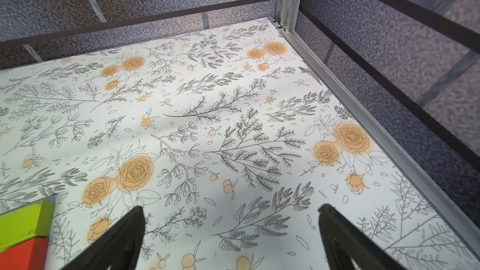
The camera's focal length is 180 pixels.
| L/R of the green block at <26, 223> w.r.t. gripper | left |
| the green block at <26, 223> depth (from camera) | 15.9 cm |
| Cam-frame fingertip up/down to face the green block at <26, 223> | down |
